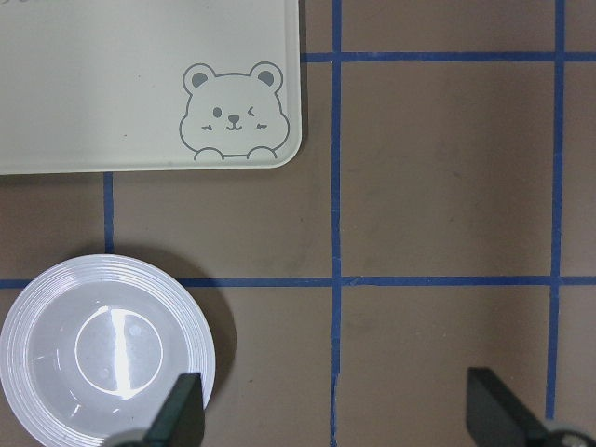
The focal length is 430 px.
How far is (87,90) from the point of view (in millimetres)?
455

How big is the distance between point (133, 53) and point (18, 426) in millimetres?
428

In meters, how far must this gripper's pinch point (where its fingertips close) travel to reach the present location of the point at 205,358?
0.31

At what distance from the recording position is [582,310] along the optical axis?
467 millimetres

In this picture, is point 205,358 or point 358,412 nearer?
point 205,358

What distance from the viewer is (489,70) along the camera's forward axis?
0.45 meters

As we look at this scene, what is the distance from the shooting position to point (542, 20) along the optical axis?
451 mm

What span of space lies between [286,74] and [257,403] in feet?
1.16

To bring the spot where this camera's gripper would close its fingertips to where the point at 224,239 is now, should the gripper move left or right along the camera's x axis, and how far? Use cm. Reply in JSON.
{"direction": "left", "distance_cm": 9.2}

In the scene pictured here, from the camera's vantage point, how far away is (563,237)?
46.3 centimetres

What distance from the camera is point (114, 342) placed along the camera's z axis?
1.532 feet

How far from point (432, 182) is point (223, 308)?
262mm

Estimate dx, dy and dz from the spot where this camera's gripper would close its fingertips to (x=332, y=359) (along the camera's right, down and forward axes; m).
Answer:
(0.024, 0.091, 0.312)

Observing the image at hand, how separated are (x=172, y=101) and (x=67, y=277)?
0.688ft

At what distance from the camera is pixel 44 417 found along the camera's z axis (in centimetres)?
44.7

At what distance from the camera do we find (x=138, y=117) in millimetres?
456

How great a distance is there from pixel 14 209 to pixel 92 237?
9.0 centimetres

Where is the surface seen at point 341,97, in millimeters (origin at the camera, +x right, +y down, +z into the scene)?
(44, -133, 457)

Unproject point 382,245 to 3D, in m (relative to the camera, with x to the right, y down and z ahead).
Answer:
(0.088, 0.023, 0.465)

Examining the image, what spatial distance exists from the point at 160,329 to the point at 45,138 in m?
0.24

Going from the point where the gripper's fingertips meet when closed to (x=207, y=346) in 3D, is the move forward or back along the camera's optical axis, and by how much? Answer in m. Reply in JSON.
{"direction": "forward", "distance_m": 0.281}

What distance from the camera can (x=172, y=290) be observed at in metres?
0.44

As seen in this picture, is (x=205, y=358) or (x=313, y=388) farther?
(x=313, y=388)

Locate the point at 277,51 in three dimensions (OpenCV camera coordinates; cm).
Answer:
(-2.3, -17.9, 45.1)
